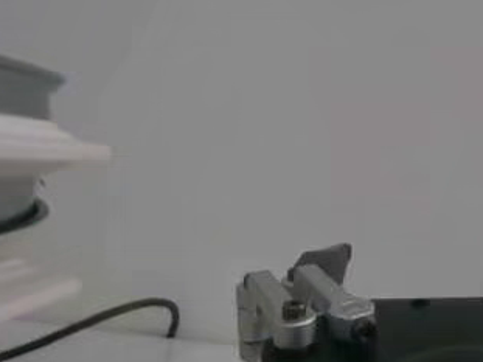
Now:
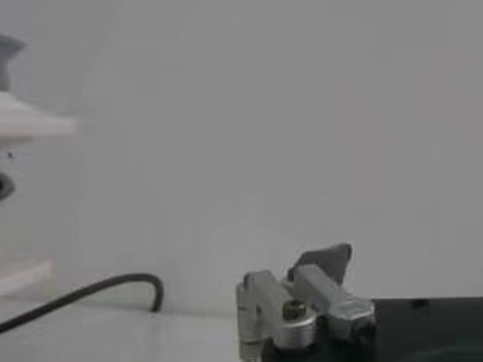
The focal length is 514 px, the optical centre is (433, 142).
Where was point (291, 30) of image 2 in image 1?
[309, 65]
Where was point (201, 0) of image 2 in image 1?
[225, 37]
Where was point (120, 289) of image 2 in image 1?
[138, 314]
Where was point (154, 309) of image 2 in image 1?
[170, 335]
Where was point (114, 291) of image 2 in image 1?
[132, 316]
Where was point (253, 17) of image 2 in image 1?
[274, 53]
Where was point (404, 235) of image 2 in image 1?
[415, 265]
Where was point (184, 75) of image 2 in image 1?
[207, 107]
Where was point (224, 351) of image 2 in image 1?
out of view
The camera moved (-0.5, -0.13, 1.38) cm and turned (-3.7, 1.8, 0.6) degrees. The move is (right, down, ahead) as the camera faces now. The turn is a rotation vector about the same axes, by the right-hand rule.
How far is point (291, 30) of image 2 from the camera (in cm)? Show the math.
Match in image 1: (309, 65)
Lens distortion: small
Corrected for the turn = (309, 65) rotated by (3.7, -1.8, -0.6) degrees = (289, 31)
Shift in x = 289 - 291 = -2 px, too small to triangulate
Depth: about 49.9 cm
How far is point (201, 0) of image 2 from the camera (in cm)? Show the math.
Match in image 1: (225, 37)
Lens distortion: small
Corrected for the turn = (225, 37) rotated by (3.7, -1.8, -0.6) degrees = (201, 3)
Shift in y = 3 - 0 = 3 px, too small to triangulate
Depth: about 48.3 cm
